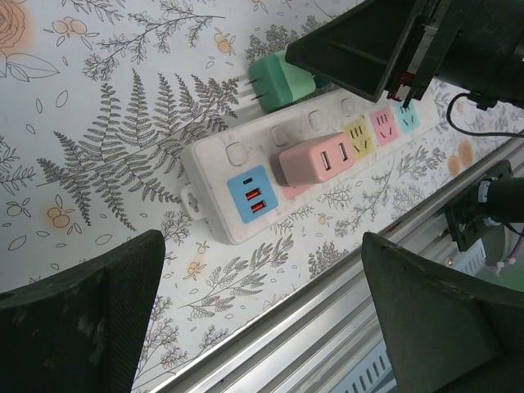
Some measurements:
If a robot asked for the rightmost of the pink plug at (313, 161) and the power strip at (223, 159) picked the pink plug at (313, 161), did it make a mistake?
no
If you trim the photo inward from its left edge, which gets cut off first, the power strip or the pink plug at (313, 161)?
the power strip
